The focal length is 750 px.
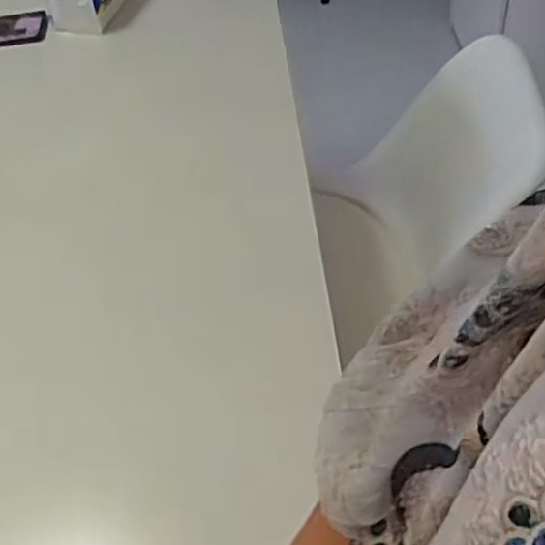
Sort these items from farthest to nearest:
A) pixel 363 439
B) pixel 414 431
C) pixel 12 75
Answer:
1. pixel 12 75
2. pixel 363 439
3. pixel 414 431

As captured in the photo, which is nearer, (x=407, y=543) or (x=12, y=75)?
(x=407, y=543)

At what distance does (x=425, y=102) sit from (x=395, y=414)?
2.535ft

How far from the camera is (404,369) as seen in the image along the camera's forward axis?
458 millimetres

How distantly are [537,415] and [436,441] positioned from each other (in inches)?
4.07

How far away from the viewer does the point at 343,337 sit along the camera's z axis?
4.229 ft

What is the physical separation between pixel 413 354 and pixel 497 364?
0.106m

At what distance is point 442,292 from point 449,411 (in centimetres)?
8.7

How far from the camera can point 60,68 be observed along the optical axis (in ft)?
3.286

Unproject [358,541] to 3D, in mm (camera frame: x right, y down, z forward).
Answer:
(48, 151, 431)

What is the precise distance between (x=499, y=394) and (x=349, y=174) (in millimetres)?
975

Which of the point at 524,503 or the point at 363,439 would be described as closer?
the point at 524,503

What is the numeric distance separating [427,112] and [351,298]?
346mm

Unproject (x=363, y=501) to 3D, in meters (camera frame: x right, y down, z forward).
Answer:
(0.049, 0.124, 0.413)

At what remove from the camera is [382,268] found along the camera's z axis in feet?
4.136

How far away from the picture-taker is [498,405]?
0.329 metres

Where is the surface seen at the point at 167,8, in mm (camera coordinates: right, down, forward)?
(-164, -415, 1155)

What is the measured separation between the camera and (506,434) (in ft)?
1.035

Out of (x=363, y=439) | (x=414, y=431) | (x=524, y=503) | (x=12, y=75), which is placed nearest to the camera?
(x=524, y=503)

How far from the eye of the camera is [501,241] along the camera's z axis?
0.425m

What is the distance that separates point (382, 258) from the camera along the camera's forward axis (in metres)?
1.259

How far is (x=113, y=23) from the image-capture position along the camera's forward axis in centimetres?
112.9
